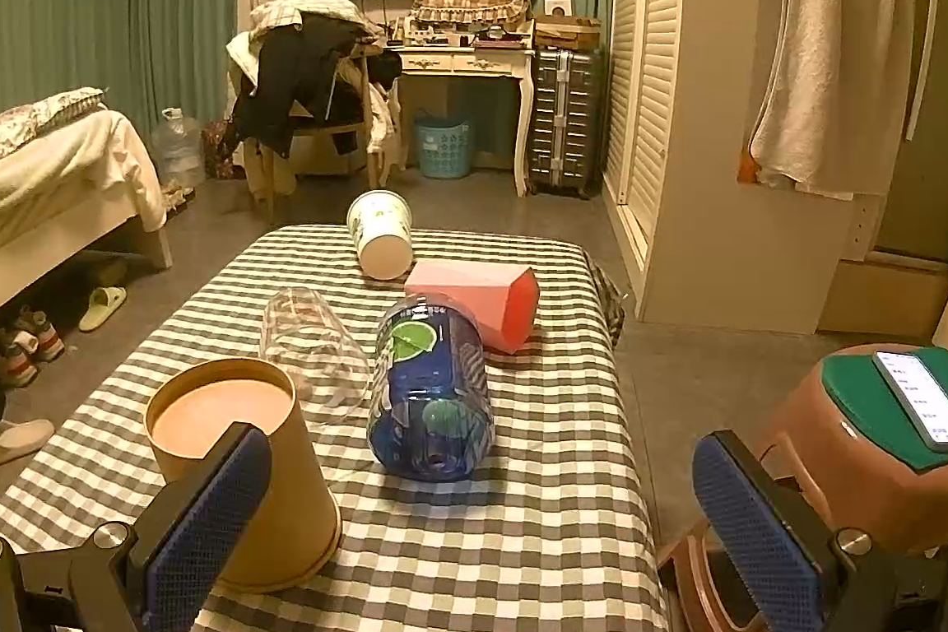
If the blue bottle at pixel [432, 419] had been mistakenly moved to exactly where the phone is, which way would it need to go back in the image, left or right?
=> left
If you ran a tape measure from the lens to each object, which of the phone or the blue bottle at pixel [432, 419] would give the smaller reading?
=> the blue bottle
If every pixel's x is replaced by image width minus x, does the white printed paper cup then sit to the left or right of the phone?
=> right
